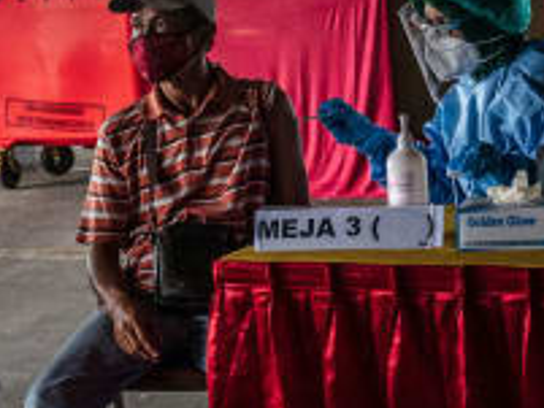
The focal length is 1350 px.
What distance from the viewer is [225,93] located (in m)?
3.35

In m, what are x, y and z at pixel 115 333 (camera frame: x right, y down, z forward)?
(-0.37, 0.31, 3.19)

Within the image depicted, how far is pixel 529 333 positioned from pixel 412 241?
1.06ft

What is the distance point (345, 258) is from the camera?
2768 millimetres

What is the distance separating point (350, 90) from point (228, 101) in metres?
4.86

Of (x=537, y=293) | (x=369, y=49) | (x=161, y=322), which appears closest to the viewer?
(x=537, y=293)

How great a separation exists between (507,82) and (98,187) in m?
1.13

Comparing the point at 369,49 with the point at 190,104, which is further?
the point at 369,49

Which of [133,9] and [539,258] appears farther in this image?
[133,9]

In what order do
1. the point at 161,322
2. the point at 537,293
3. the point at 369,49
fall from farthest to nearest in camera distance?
the point at 369,49
the point at 161,322
the point at 537,293

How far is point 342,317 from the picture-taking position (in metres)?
2.75

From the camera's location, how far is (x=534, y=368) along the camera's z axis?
8.56 feet

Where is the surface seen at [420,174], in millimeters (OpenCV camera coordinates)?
(351, -70, 3202)

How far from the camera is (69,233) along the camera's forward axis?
25.3ft

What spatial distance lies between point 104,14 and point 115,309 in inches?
225

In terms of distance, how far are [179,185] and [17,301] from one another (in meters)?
3.14

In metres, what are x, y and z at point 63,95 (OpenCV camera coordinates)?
(-1.39, -0.72, 8.96)

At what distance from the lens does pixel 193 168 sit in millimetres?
3304

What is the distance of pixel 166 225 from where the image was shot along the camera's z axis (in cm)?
317

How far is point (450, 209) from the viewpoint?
328 cm

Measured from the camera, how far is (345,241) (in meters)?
2.82

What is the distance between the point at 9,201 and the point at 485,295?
662 centimetres

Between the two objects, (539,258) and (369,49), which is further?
(369,49)
